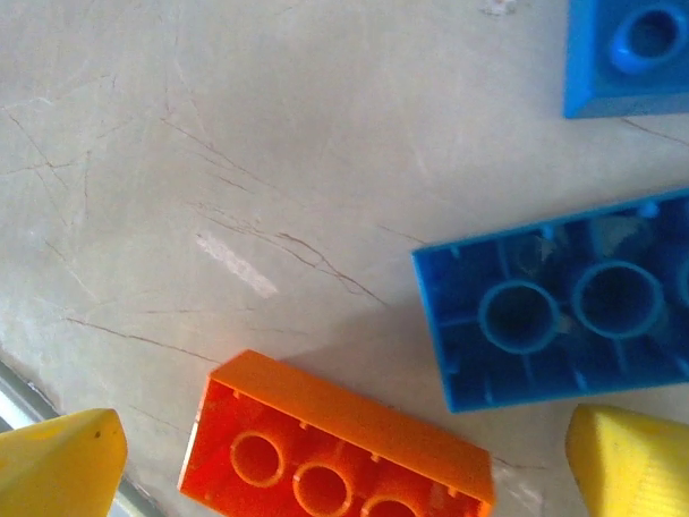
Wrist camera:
### For the log: distance between the upside-down blue brick near (569, 306) and the upside-down orange brick near (331, 465)?
0.057 metres.

### How far back from the lens is the upside-down orange brick near (331, 465)?
0.093 metres.

### As seen in the photo, which lies farther from the camera: the spot at (20, 195) or the upside-down blue brick near (569, 306)?
The spot at (20, 195).

### Next: the spot at (28, 501) or the spot at (16, 32), which is closer to the camera?
The spot at (28, 501).

### What's the distance to the spot at (206, 400) from the camera position?
0.097 metres.

### Can you tell how far the spot at (229, 486) is from the camera?
0.102 metres.

### What depth would a depth sensor at the camera report for the spot at (590, 23)?
0.075 metres.

